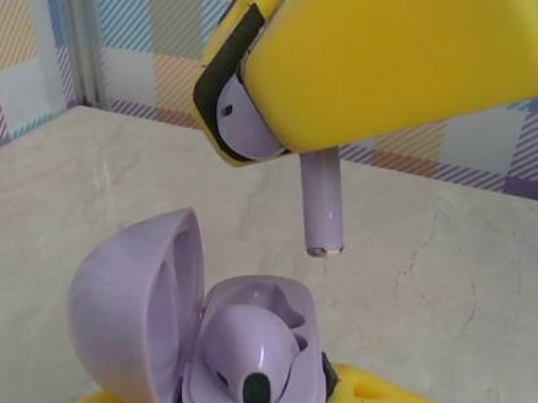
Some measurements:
Input: What's the camera depth reading for the lilac charging case seen at (x=148, y=336)? In cm, please. Just the number.
Output: 6
Input: Quick check: the earbud seen at (x=251, y=349) wider than 3 cm? (yes/no)
Output: no
Input: If I'm looking through this camera, how far away is the earbud seen at (x=251, y=349)? In cm, please. Just the number.
Output: 7
